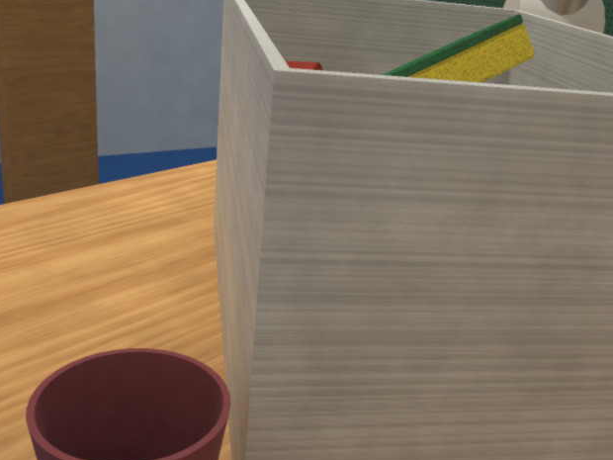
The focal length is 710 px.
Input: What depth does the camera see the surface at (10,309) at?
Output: approx. 50.2 cm
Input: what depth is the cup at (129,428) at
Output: approx. 32.6 cm
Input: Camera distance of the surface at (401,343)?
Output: approx. 29.3 cm
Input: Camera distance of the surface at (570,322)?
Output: approx. 30.2 cm
